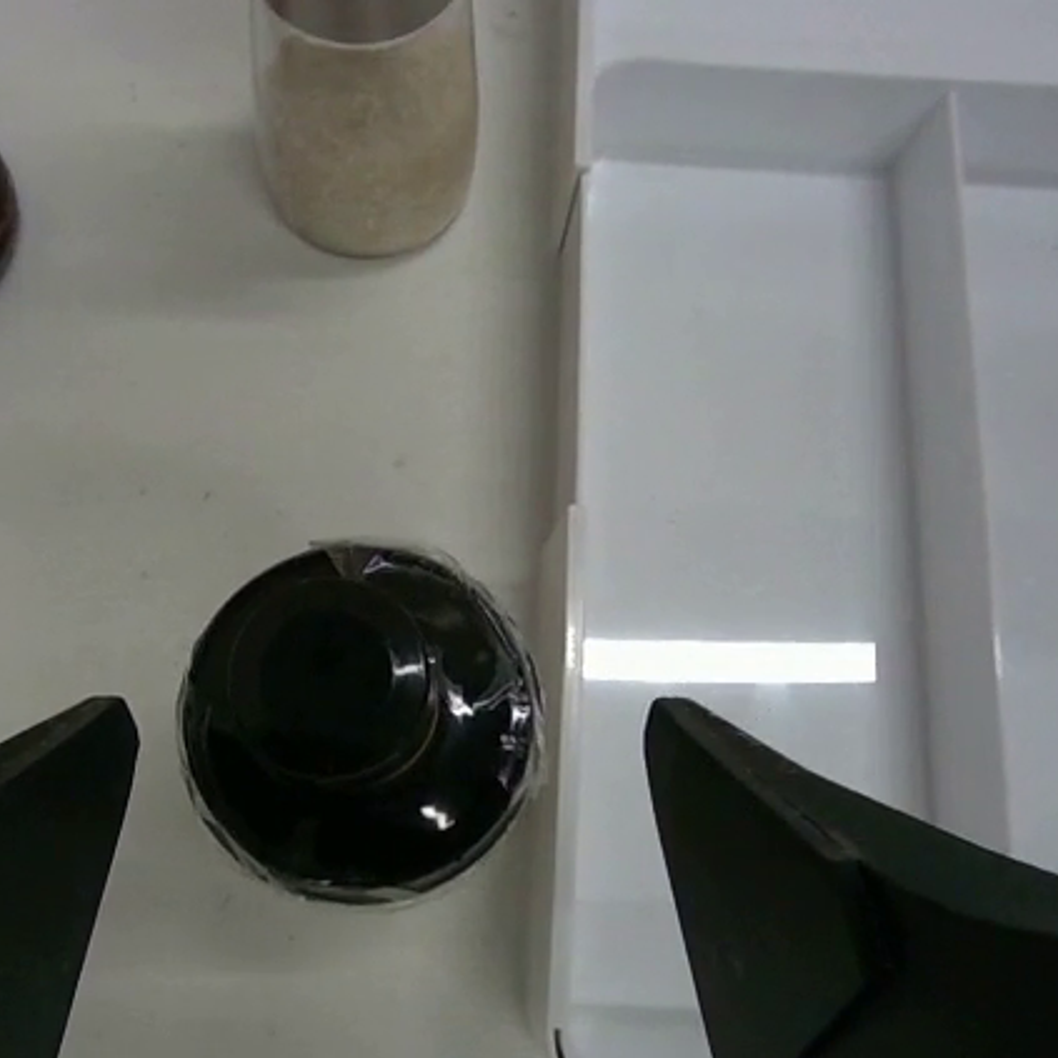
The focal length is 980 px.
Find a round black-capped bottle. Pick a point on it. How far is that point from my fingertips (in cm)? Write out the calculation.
Where the fingertips would meet: at (385, 723), depth ≈ 14.9 cm
Round black-capped bottle: at (353, 751), depth ≈ 12.8 cm
Forward = object depth - fingertip depth = 12.8 - 14.9 = -2.1 cm
Right of the fingertips ≈ -0.4 cm
Down from the fingertips ≈ 0.1 cm
Distance = √(forward² + right² + down²) = √((-2.1)² + (-0.4)² + 0.1²) = 2.1 cm
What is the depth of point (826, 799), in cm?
9.9
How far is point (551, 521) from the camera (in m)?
0.274
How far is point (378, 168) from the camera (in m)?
0.254
